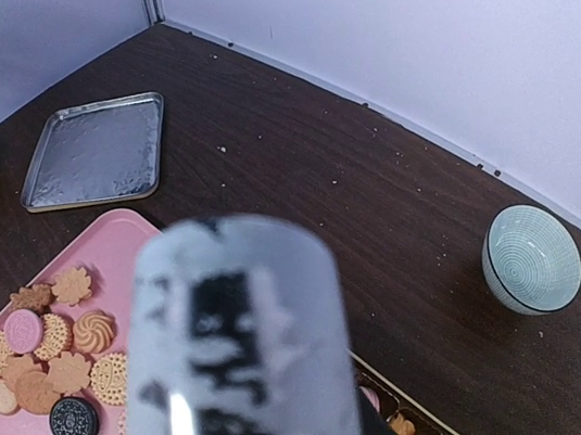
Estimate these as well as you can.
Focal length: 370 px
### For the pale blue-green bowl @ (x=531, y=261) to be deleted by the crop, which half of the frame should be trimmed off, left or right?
right

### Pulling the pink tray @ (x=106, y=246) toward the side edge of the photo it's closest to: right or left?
left

